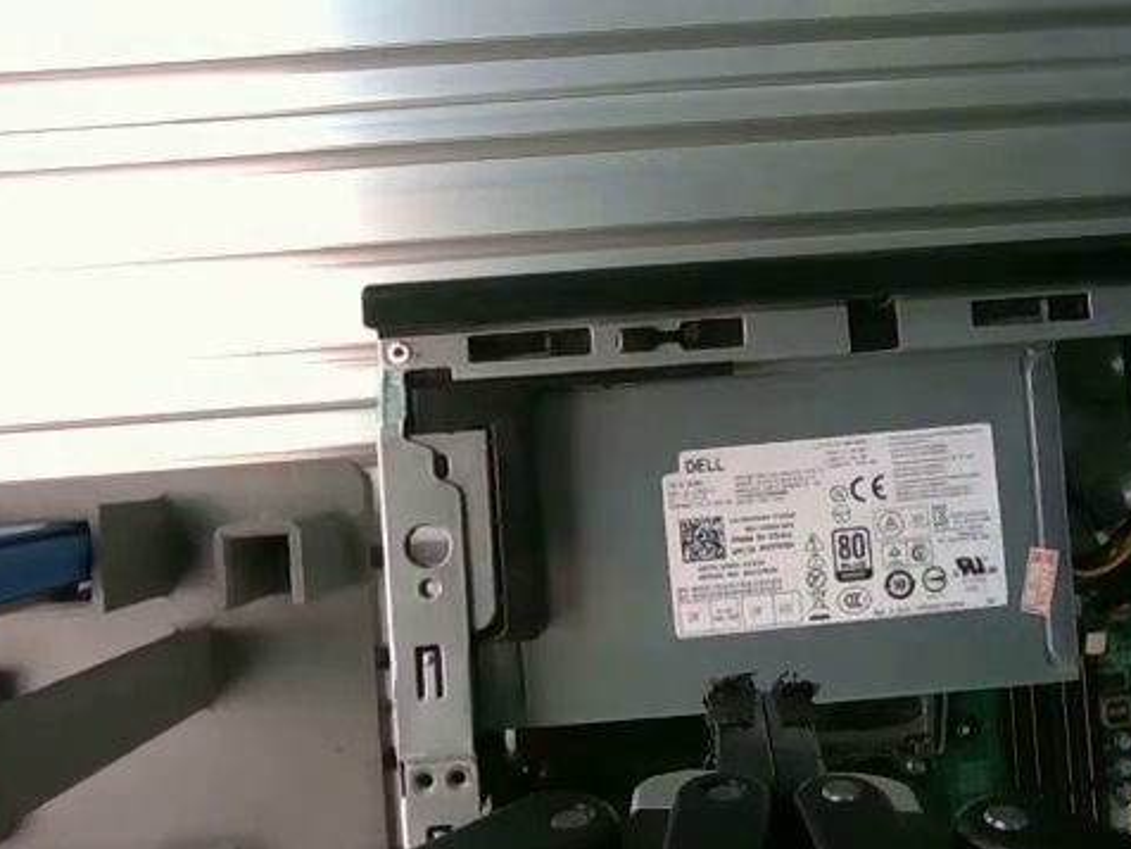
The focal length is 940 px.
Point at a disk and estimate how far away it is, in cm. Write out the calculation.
Location: (13, 564)
Edges: (12, 527), (19, 605)
Span in the image = √((19 - 12)² + (605 - 527)²) = 78 px
Real span ≈ 2.4 cm
Distance = focal length · real span / span in the image = 940 · 2.4 / 78 = 28.9 cm
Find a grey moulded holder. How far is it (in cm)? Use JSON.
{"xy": [158, 683], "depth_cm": 32.1}
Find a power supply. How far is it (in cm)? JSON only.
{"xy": [775, 519], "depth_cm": 21.5}
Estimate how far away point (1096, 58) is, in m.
0.381
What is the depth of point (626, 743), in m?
0.344
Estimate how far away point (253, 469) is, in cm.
36.3
